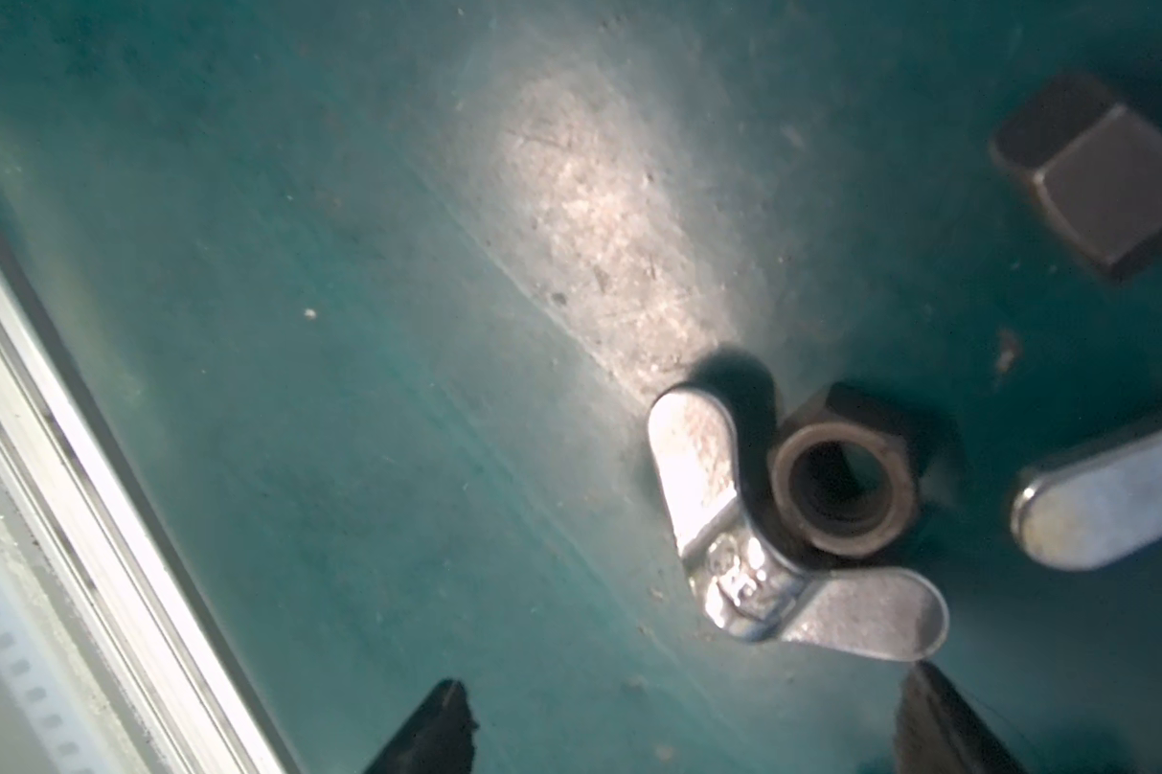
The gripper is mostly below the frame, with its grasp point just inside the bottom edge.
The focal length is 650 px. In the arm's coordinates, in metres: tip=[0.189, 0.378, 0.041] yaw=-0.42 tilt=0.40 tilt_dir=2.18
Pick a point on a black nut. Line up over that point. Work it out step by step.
Black nut: pixel (852, 514)
Going straight down, the gripper lands at: (713, 608)
Error right in the picture ≈ 0.024 m
Error up in the picture ≈ 0.026 m
Picture right, in the arm's axes = (cos(yaw), sin(yaw)) = (cos(-0.42), sin(-0.42)) = (0.913, -0.408)
Picture up, in the arm's axes = (-sin(yaw), cos(yaw)) = (0.408, 0.913)
Move = error right × picture right + error up × picture up = 0.024 × (0.913, -0.408) + 0.026 × (0.408, 0.913) = (0.033, 0.014) m
Goal = tip + move = (0.189, 0.378) + (0.033, 0.014) = (0.222, 0.392) m
Distance to move = √(0.033² + 0.014²) = 0.036 m
Lined up to begin with (within 0.02 m)? 0.036 ≥ 0.02, so no
